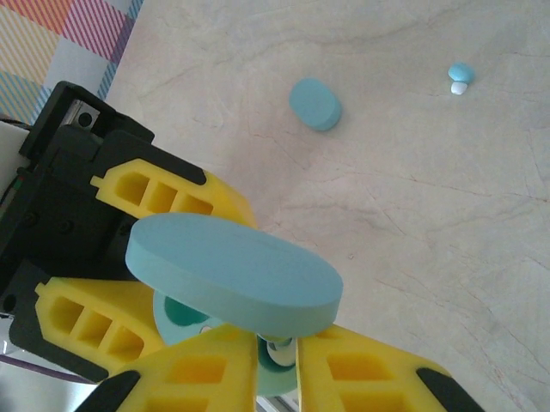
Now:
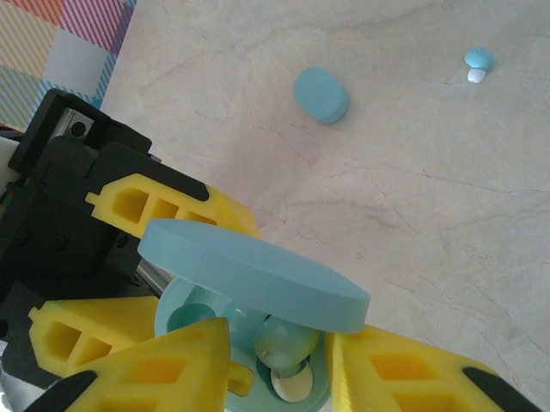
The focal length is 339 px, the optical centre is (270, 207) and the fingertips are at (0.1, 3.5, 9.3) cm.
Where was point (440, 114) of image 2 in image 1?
[426, 123]
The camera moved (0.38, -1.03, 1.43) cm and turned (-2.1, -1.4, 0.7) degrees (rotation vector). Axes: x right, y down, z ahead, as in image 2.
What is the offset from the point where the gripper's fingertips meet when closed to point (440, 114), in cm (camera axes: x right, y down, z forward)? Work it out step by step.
In image 1: (426, 123)
Lens distortion: small
Without the rotation = (426, 123) rotated by (2.1, 1.4, -0.7) degrees = (437, 107)
Disparity in y = 107 - 114 = -7 px, too small to triangulate
Depth by eye ≈ 28.8 cm
Right of the camera ≈ 14.6 cm
Down from the camera ≈ -8.0 cm
From the fingertips = (right, down, depth) - fingertips = (14.6, -8.0, 28.8) - (0.1, 3.5, 9.3) = (14.5, -11.5, 19.5) cm
Between the fingers? no
